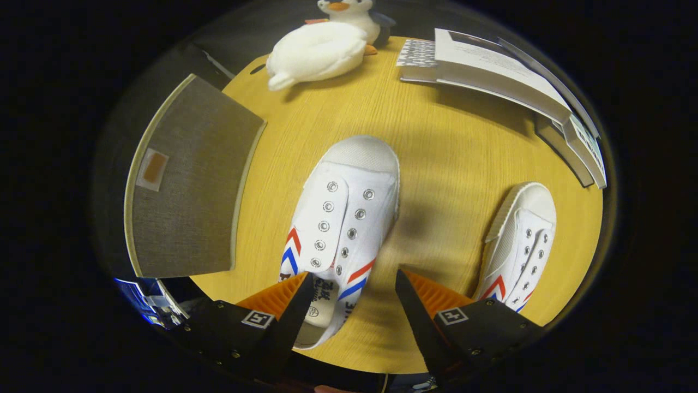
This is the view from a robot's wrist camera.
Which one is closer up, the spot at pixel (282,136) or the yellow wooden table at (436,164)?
The yellow wooden table at (436,164).
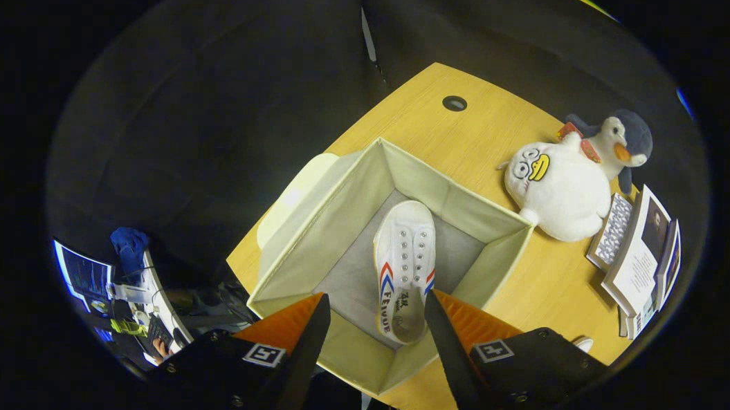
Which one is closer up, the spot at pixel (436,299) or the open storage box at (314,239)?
The spot at pixel (436,299).
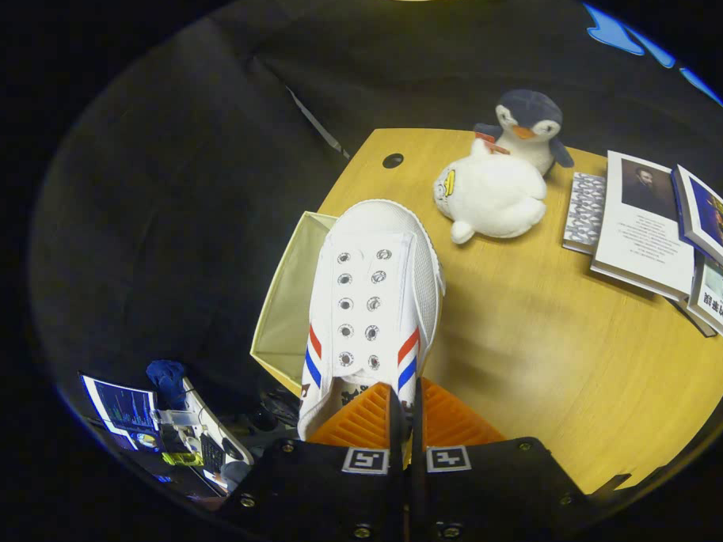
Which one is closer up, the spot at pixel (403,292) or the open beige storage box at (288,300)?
The spot at pixel (403,292).
